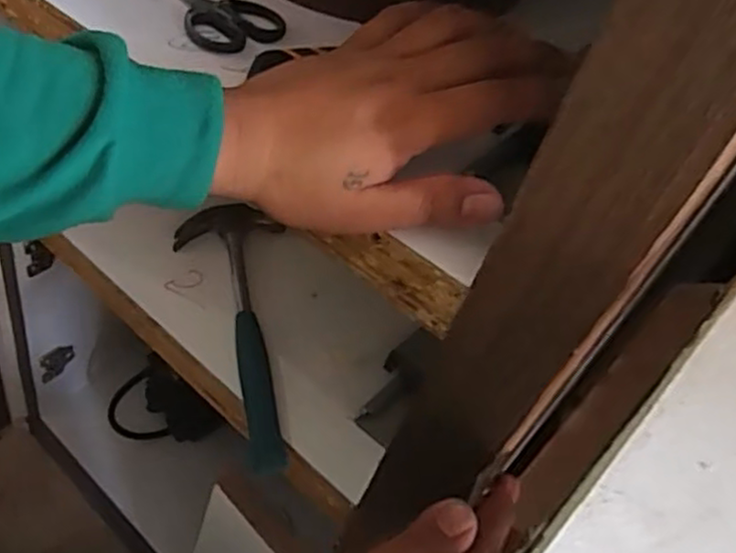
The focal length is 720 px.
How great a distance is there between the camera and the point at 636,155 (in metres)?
0.26

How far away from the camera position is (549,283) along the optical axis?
31.0 cm

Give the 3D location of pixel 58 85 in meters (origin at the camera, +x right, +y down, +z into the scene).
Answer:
(-0.134, -0.083, 0.288)

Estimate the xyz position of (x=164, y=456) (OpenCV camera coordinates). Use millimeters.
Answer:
(-264, 232, 894)

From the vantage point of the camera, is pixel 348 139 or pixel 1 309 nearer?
pixel 348 139

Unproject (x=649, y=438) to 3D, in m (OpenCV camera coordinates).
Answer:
(0.073, 0.044, 0.222)

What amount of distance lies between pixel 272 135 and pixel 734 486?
20.7 cm

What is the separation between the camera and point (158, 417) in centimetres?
90.1

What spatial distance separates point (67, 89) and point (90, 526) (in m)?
0.74

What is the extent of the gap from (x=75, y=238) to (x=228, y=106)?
30.3 centimetres

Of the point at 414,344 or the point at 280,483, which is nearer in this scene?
the point at 414,344

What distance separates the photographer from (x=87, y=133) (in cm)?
29.0

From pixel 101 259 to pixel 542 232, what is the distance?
387mm

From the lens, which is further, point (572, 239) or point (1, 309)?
point (1, 309)

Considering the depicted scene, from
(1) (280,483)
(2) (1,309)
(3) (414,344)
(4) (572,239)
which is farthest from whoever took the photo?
(1) (280,483)

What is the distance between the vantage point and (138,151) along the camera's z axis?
0.30 m

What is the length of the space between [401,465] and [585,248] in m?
0.26

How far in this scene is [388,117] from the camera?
326 millimetres

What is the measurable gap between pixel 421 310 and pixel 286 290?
0.839 ft

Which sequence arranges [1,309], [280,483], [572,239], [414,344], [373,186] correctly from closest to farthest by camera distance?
[572,239], [373,186], [414,344], [1,309], [280,483]

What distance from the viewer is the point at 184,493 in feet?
2.90

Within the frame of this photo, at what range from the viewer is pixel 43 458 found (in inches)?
36.55

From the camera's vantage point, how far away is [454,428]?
50.8 centimetres
